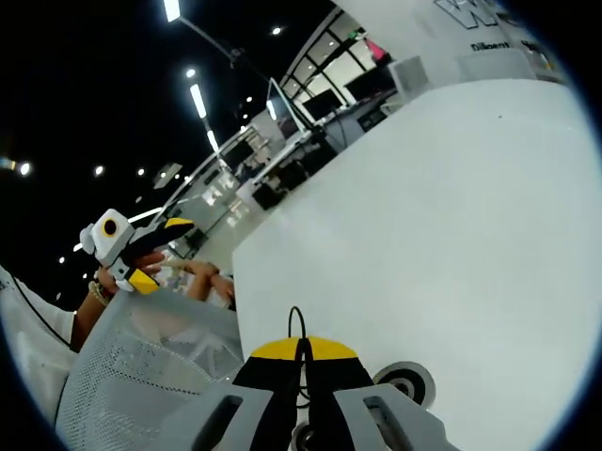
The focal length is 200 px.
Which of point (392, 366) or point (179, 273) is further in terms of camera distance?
point (179, 273)

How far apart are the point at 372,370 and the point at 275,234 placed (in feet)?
1.159

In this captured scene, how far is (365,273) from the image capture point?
190 mm

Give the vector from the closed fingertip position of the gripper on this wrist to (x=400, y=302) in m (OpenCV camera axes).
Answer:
(0.074, -0.010, 0.016)

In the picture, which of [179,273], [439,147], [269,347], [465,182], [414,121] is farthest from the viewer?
[179,273]

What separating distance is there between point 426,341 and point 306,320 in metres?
0.121

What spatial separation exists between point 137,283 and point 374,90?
3.145 m

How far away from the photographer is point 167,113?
215.5cm

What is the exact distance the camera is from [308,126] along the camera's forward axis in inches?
27.32

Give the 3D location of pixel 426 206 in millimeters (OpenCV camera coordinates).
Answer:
(141, -37, 195)

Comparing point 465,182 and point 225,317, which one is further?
point 225,317

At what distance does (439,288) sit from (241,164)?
3.950 meters

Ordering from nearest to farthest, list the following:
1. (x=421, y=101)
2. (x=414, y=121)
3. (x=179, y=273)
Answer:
(x=414, y=121)
(x=421, y=101)
(x=179, y=273)

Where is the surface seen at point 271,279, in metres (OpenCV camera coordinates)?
(-0.050, 0.063, 0.301)

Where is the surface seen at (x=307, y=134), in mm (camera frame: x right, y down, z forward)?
(11, -336, 581)

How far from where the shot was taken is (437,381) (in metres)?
0.078

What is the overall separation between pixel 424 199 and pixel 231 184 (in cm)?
511.9

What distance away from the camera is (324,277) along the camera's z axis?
0.741 ft

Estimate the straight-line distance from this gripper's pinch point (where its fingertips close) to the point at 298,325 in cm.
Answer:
7.6

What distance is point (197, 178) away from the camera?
4.540m

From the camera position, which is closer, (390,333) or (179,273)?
(390,333)

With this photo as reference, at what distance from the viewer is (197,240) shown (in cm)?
445.4

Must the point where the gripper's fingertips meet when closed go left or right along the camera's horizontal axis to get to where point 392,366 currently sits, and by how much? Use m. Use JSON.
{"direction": "right", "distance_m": 0.048}

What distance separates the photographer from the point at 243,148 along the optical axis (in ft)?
10.656

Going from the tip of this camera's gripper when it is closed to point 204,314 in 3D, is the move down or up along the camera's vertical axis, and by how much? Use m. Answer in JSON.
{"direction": "down", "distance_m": 0.055}

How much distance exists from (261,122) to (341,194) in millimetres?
5121

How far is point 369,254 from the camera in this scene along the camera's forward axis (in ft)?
0.678
